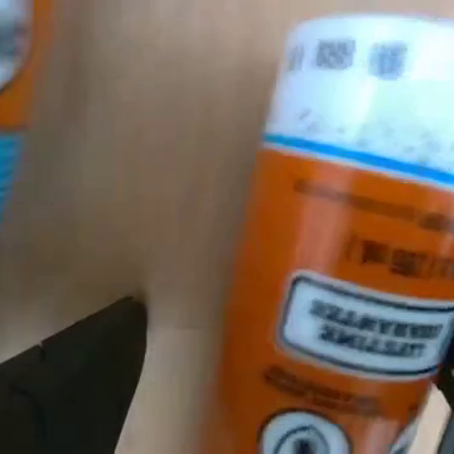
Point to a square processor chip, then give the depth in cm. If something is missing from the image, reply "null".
null
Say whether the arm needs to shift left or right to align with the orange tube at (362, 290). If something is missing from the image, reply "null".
right
